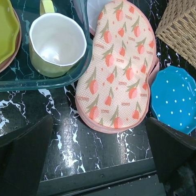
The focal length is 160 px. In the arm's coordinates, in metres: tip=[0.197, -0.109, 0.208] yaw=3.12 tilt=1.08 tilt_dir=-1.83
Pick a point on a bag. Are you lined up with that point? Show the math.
Bag: pixel (114, 77)
Where the gripper would land if lowered vertically: (61, 123)
Gap right in the image ≈ 0.103 m
Gap up in the image ≈ 0.100 m
Image right, in the arm's axes = (cos(yaw), sin(yaw)) = (cos(3.12), sin(3.12)) = (-1.000, 0.022)
Image up, in the arm's axes = (-sin(yaw), cos(yaw)) = (-0.022, -1.000)
Move = gap right × image right + gap up × image up = 0.103 × (-1.000, 0.022) + 0.100 × (-0.022, -1.000) = (-0.105, -0.098) m
Target = tip + move = (0.197, -0.109) + (-0.105, -0.098) = (0.092, -0.207) m
Length of the move = √((-0.105)² + (-0.098)²) = 0.144 m
Lined up (within 0.02 m)? 0.144 ≥ 0.02, so no
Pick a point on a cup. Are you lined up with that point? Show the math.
Cup: pixel (56, 43)
Where the gripper would land if lowered vertically: (61, 123)
Gap right in the image ≈ -0.025 m
Gap up in the image ≈ 0.151 m
Image right, in the arm's axes = (cos(yaw), sin(yaw)) = (cos(3.12), sin(3.12)) = (-1.000, 0.022)
Image up, in the arm's axes = (-sin(yaw), cos(yaw)) = (-0.022, -1.000)
Move = gap right × image right + gap up × image up = -0.025 × (-1.000, 0.022) + 0.151 × (-0.022, -1.000) = (0.022, -0.152) m
Target = tip + move = (0.197, -0.109) + (0.022, -0.152) = (0.219, -0.261) m
Length of the move = √(0.022² + (-0.152)²) = 0.154 m
Lined up (within 0.02 m)? 0.154 ≥ 0.02, so no
